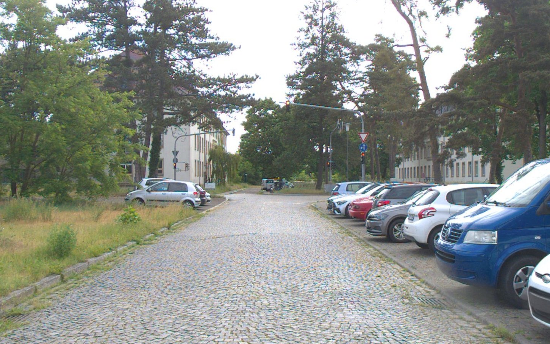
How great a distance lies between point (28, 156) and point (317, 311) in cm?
2443

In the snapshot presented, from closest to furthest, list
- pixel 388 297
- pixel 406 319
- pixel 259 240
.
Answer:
pixel 406 319 → pixel 388 297 → pixel 259 240

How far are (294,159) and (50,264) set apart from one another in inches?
2643

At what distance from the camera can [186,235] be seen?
59.0 feet

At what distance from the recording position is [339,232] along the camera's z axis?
19.1 metres

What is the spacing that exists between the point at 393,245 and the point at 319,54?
2359 inches

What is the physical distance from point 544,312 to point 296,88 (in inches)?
2659

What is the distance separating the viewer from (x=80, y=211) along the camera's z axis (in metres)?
26.7

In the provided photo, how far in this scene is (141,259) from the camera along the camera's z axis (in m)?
12.5

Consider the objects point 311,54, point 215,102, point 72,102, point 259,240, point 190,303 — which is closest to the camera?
point 190,303

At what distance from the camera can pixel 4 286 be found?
8.48 metres

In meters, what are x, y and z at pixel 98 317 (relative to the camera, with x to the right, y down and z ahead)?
(-2.07, 1.62, 7.23)

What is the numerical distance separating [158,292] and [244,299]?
1389mm

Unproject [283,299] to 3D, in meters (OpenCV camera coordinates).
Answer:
(0.11, 1.61, 8.10)

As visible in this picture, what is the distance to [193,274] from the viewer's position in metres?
10.2

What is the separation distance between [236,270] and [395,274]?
9.19 ft

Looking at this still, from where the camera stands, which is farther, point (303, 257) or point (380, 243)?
point (380, 243)

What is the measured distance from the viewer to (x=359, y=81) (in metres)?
69.5

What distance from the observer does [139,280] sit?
9.81 m

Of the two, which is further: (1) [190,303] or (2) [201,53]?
(2) [201,53]

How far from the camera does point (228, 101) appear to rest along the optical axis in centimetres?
5039

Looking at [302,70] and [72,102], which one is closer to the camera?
[72,102]

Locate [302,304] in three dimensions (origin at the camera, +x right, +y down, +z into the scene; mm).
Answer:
(354, 1599, 7754)
